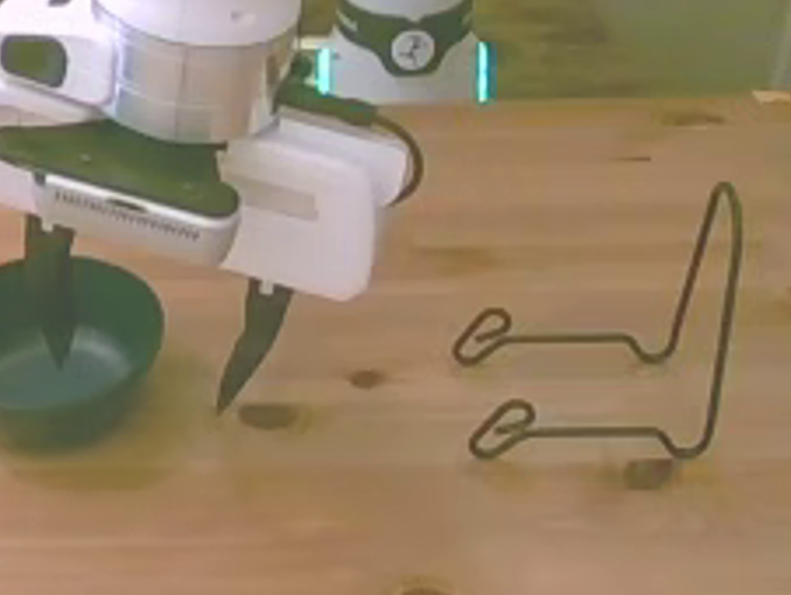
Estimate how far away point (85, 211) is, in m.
0.630
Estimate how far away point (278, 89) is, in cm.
57.9
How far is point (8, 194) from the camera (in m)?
0.638
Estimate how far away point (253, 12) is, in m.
0.541
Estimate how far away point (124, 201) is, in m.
0.621
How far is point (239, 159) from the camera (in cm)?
59.1
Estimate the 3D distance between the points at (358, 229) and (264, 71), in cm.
8.3
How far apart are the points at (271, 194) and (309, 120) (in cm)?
3.7
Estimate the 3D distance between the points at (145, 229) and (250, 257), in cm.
5.0
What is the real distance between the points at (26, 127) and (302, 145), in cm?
12.7
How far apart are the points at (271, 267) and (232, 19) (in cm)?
12.9
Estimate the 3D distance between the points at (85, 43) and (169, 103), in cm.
4.2
